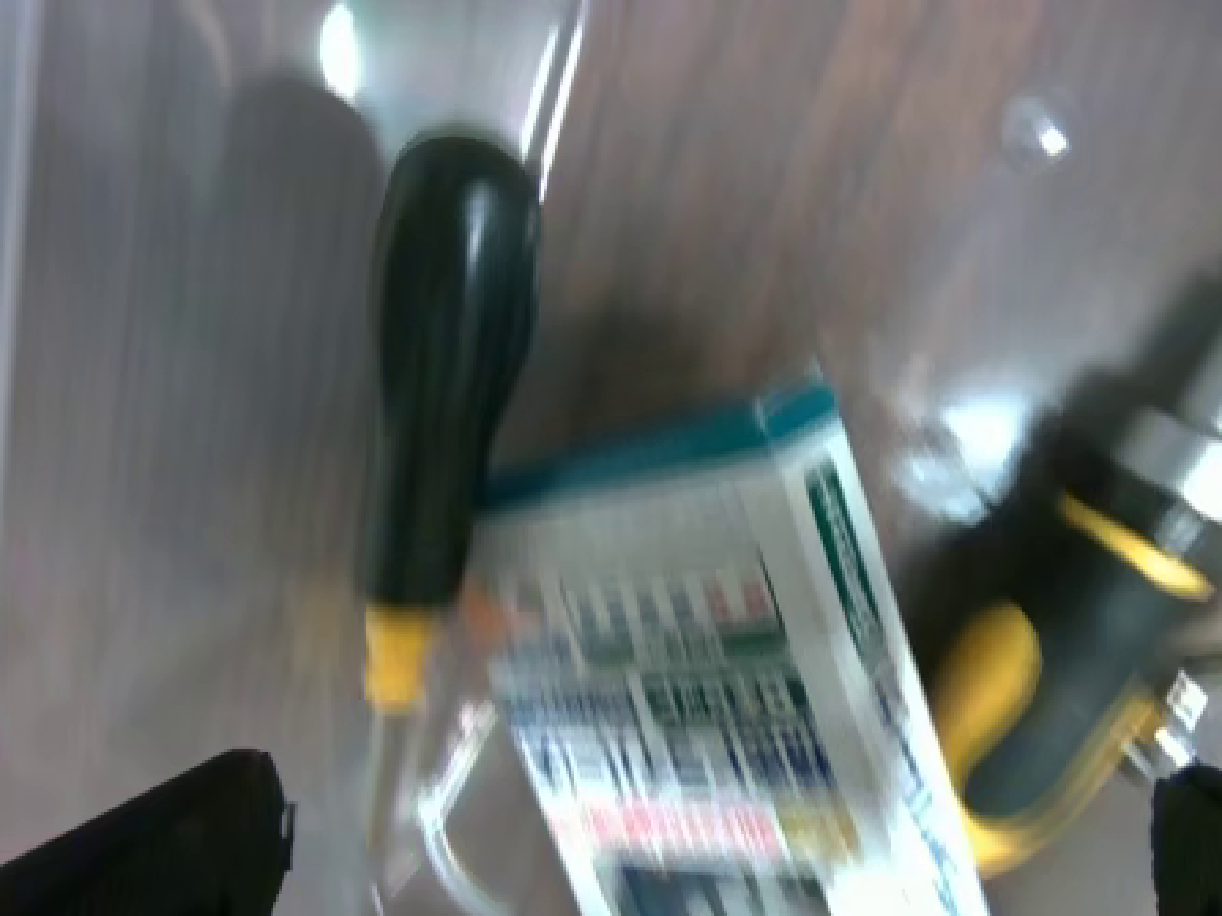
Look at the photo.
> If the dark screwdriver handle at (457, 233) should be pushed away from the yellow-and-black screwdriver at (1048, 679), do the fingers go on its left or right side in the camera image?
right
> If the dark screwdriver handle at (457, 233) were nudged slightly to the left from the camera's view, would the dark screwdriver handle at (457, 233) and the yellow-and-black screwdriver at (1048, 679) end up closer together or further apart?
further apart
